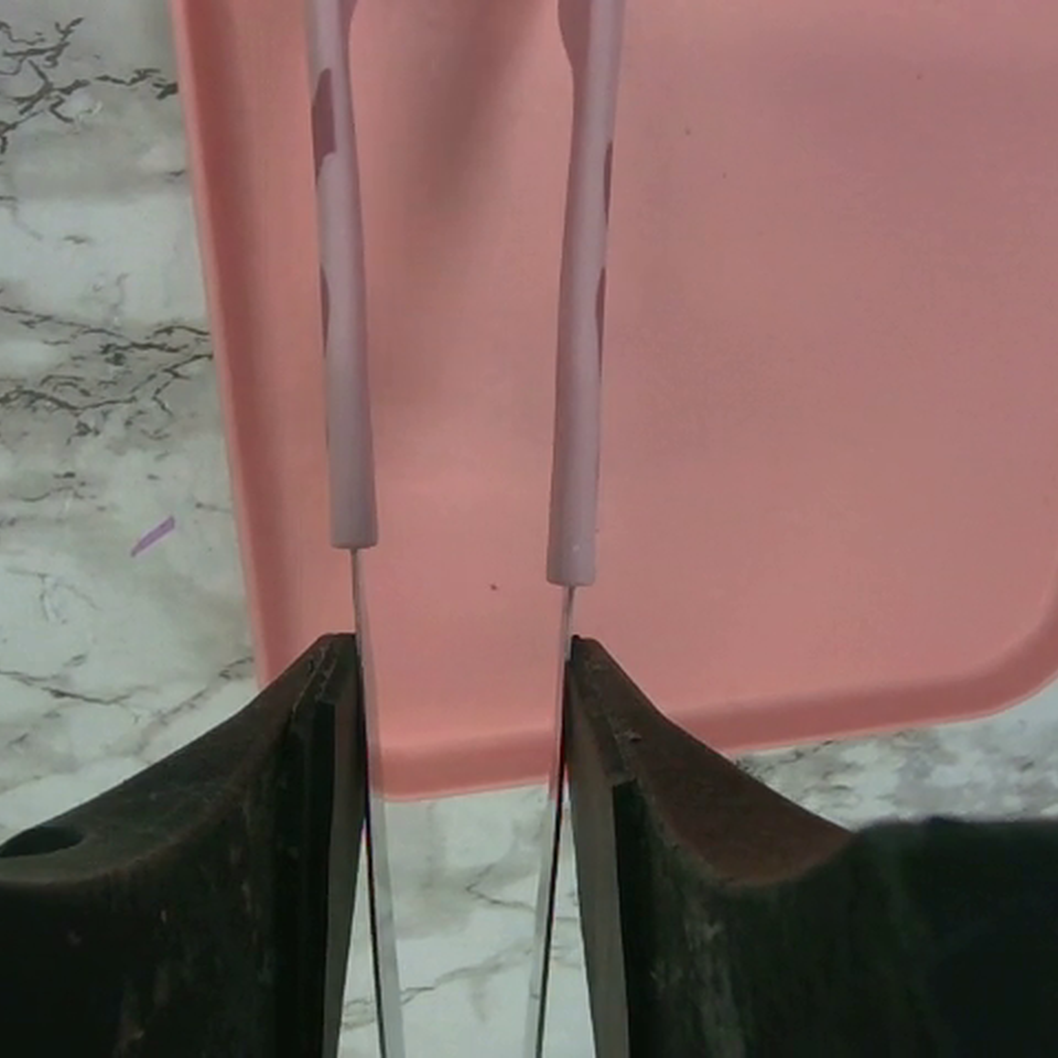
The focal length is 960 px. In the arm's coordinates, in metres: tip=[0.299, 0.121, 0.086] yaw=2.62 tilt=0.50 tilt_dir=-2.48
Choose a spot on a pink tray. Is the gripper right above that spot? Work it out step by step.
Pink tray: at (931, 175)
Where the gripper would land: (413, 497)
Offset right in the image ≈ 0.115 m
Offset up in the image ≈ 0.065 m
Image right, in the arm's axes = (cos(yaw), sin(yaw)) = (cos(2.62), sin(2.62)) = (-0.867, 0.498)
Image up, in the arm's axes = (-sin(yaw), cos(yaw)) = (-0.498, -0.867)
Move = offset right × image right + offset up × image up = 0.115 × (-0.867, 0.498) + 0.065 × (-0.498, -0.867) = (-0.132, 0.001) m
Goal = tip + move = (0.299, 0.121) + (-0.132, 0.001) = (0.167, 0.122) m
Distance to move = √((-0.132)² + 0.001²) = 0.132 m
Lined up (within 0.02 m)? 0.132 ≥ 0.02, so no
